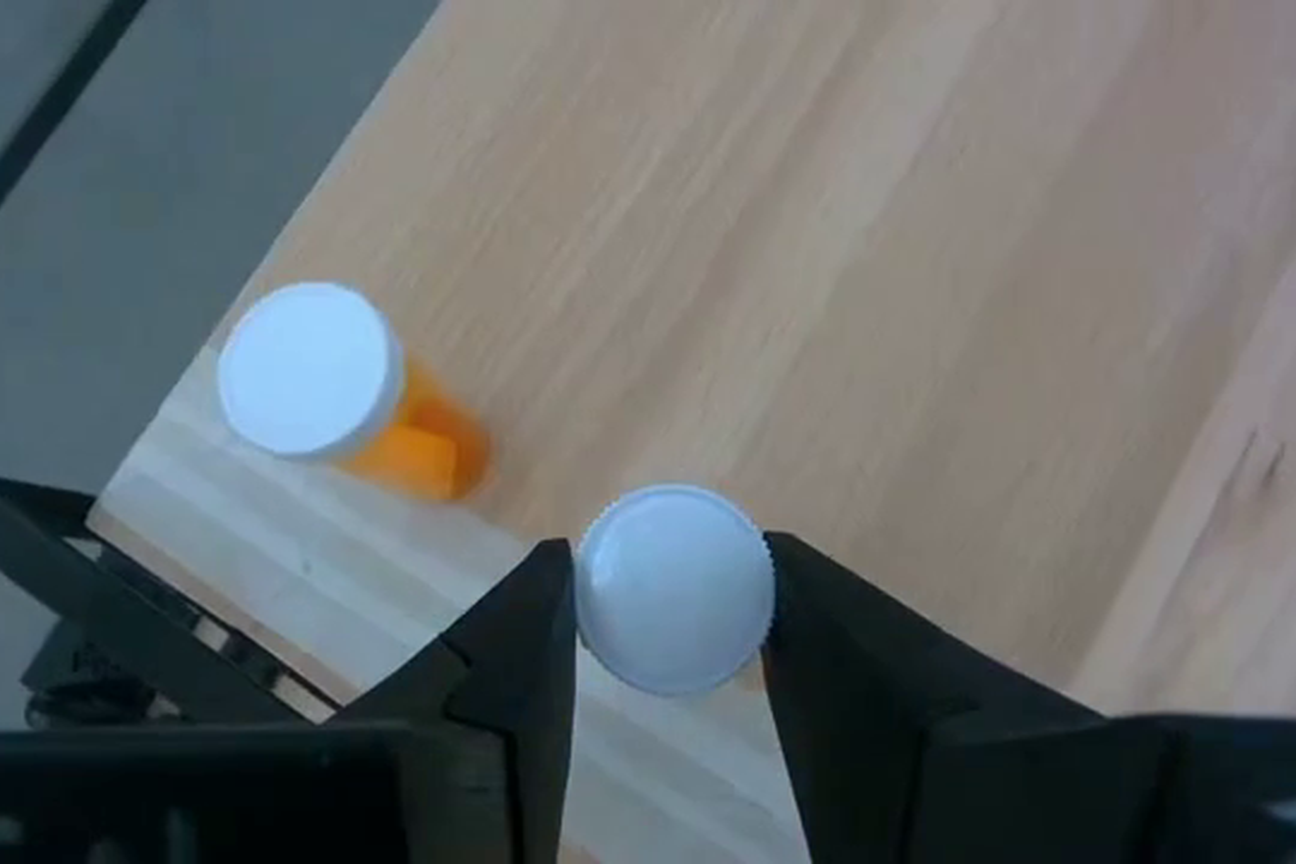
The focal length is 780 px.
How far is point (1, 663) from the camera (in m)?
1.190
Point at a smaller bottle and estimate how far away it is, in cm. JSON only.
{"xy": [327, 397], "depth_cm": 10.7}
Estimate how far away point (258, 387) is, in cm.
10.9
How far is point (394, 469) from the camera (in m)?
0.134
